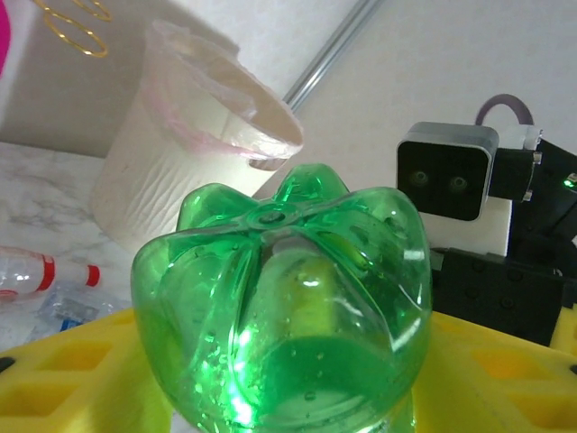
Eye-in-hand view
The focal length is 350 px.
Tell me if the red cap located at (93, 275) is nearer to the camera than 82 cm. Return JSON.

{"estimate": true}

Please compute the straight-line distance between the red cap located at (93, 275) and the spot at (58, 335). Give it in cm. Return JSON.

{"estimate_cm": 45.3}

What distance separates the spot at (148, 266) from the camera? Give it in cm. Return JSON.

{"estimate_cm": 7.1}

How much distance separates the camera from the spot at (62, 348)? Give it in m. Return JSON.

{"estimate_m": 0.068}

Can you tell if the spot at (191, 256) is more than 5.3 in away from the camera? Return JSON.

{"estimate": false}

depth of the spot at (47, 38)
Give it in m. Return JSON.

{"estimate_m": 0.510}

